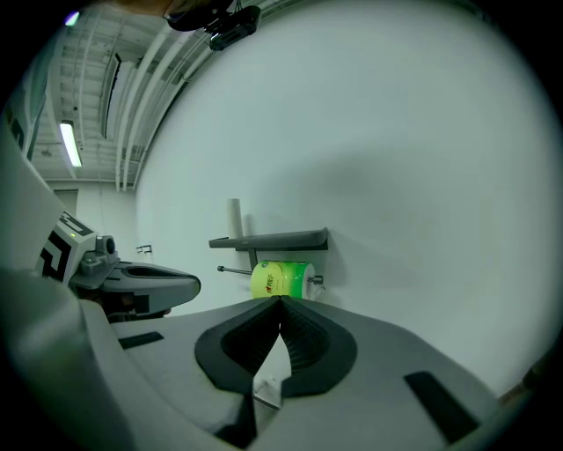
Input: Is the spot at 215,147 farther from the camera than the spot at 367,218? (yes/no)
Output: Yes.
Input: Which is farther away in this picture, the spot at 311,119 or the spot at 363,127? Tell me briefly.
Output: the spot at 311,119
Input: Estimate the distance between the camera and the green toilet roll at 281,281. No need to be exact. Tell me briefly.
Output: The green toilet roll at 281,281 sits about 212 mm away.
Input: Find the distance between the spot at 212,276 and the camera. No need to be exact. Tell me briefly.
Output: That's 496 mm.
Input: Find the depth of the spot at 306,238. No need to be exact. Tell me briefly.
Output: The spot at 306,238 sits about 200 mm away.
